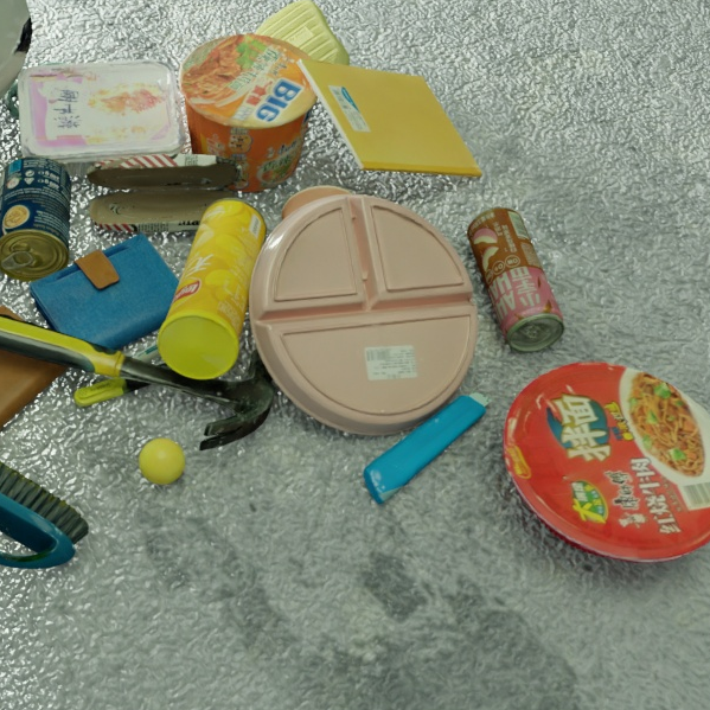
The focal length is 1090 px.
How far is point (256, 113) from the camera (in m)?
1.119
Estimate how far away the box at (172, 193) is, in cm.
113.5
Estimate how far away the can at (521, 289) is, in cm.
107.4
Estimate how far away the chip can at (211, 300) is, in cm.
101.8
